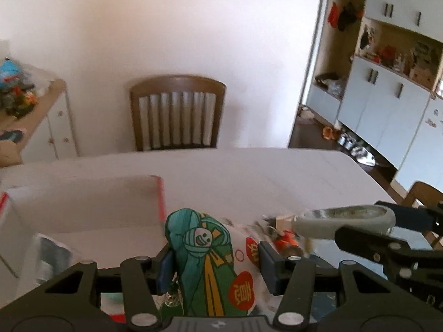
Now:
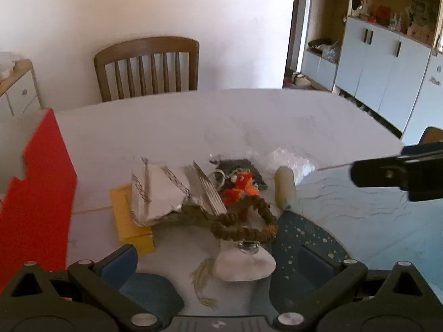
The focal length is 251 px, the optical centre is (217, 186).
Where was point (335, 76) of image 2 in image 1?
[338, 111]
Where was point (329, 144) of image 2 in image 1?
[338, 204]
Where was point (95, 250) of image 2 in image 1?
hidden
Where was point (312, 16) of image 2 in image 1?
[321, 51]
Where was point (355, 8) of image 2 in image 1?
[362, 47]
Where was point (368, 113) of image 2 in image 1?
[366, 148]
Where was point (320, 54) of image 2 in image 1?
[325, 89]
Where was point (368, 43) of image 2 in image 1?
[372, 83]
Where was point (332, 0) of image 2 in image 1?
[341, 35]
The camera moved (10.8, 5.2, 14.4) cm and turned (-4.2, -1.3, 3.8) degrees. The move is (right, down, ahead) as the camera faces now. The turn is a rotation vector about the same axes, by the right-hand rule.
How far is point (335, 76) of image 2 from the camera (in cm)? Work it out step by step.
Same point in image 1: (338, 111)
Lens distortion: too large to triangulate
Estimated depth ≈ 225.2 cm
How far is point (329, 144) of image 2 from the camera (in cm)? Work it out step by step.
Same point in image 1: (338, 204)
Lens distortion: too large to triangulate
Estimated depth ≈ 38.2 cm
